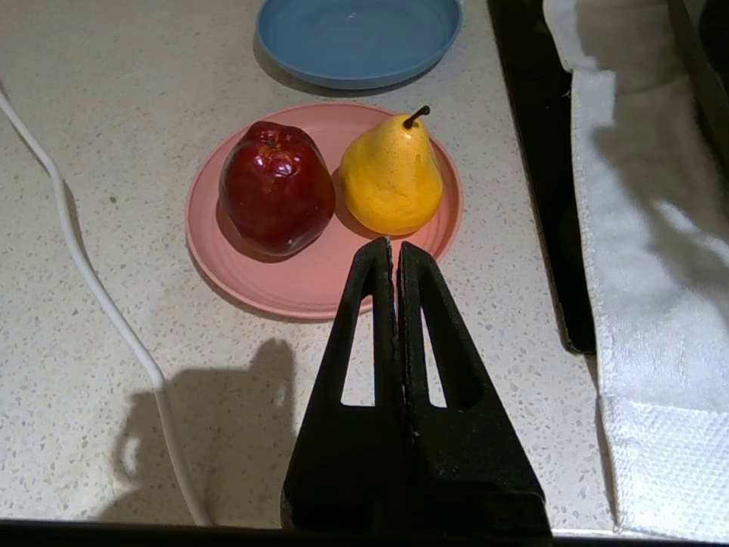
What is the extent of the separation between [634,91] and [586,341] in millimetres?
240

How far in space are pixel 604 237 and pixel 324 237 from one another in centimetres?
19.4

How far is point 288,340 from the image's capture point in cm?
31.3

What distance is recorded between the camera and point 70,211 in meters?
0.369

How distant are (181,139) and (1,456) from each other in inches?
10.53

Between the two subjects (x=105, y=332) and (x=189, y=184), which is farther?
(x=189, y=184)

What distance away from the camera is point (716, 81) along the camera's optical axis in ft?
1.104

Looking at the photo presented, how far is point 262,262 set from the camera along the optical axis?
33.5 centimetres

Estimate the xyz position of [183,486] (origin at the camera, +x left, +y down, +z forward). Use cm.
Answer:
(10.0, 11.7, 26.3)

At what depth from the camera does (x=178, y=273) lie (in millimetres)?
340

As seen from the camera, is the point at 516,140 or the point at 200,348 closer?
the point at 200,348

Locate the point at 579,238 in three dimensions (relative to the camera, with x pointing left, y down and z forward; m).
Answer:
(-0.150, -0.025, 0.352)

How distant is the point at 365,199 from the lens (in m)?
0.316

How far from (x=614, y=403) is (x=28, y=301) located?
382 millimetres

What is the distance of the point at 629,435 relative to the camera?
10.89 inches

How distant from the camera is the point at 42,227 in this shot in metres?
0.361

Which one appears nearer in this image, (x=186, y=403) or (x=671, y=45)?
(x=186, y=403)

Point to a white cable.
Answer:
(77, 252)
